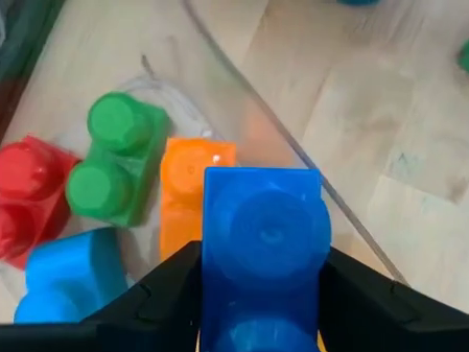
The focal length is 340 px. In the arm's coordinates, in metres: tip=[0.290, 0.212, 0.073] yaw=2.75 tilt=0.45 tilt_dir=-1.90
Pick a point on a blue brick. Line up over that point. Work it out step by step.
Blue brick: at (262, 245)
Going straight down, the gripper lands at: (253, 250)
Error right in the image ~ 0.000 m
Error up in the image ~ 0.003 m
Image right, in the arm's axes = (cos(yaw), sin(yaw)) = (cos(2.75), sin(2.75)) = (-0.924, 0.382)
Image up, in the arm's axes = (-sin(yaw), cos(yaw)) = (-0.382, -0.924)
Move = error right * image right + error up * image up = 0.000 * (-0.924, 0.382) + 0.003 * (-0.382, -0.924) = (-0.001, -0.003) m
Goal = tip + move = (0.290, 0.212) + (-0.001, -0.003) = (0.289, 0.209) m
Distance to move = sqrt((-0.001)**2 + (-0.003)**2) = 0.003 m
Lined up to begin with (within 0.02 m)? 0.003 < 0.02, so yes
